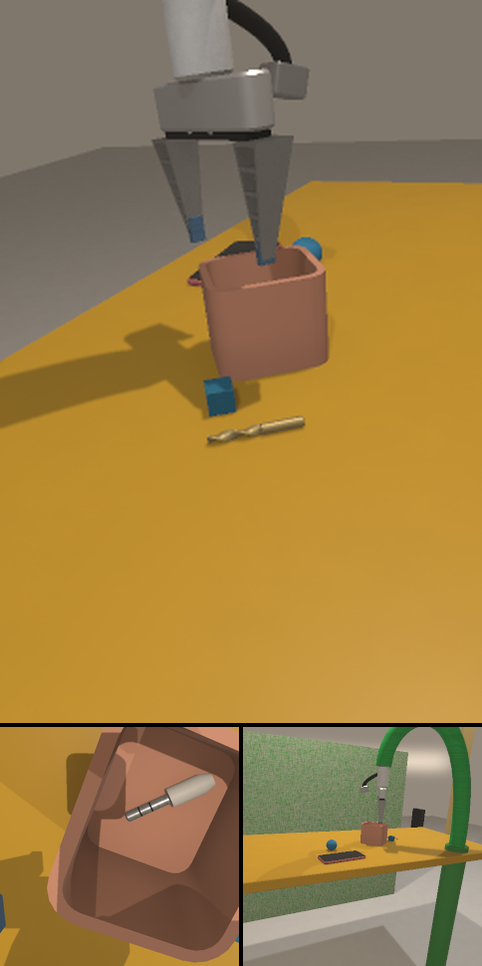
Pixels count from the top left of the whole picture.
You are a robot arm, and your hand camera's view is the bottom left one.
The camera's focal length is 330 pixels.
Along the gripper's pointing direction, how far is the fingertip plane from the plug in centimeters? 8.5
Determine the left-right offset of the plug from the fingertips. [centimeters] Count right as positive. 1.7
